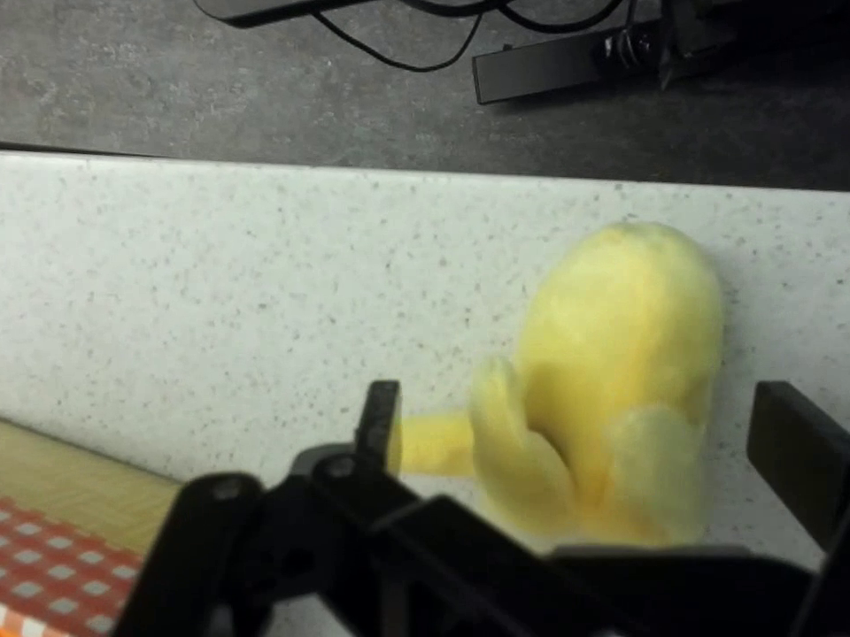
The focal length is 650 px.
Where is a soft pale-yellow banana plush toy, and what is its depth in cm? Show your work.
Position in the image: (575, 436)
Edges: (546, 541), (575, 247)
Size in pixels = √((575 - 546)² + (541 - 247)²) = 295 px
Actual size ≈ 7.7 cm
Distance = focal length × actual size / size in pixels = 650 × 7.7 / 295 = 17.0 cm
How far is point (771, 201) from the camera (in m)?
0.182
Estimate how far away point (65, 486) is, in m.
0.225
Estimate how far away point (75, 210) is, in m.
0.249
